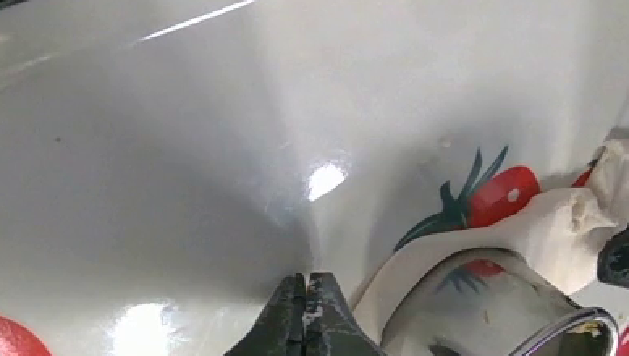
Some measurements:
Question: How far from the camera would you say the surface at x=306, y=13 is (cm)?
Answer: 11.4 cm

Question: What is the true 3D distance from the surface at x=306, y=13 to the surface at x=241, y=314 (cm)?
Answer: 6.4 cm

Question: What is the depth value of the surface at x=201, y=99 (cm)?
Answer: 11.1 cm

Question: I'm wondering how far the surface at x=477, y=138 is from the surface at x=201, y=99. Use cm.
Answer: 7.5 cm

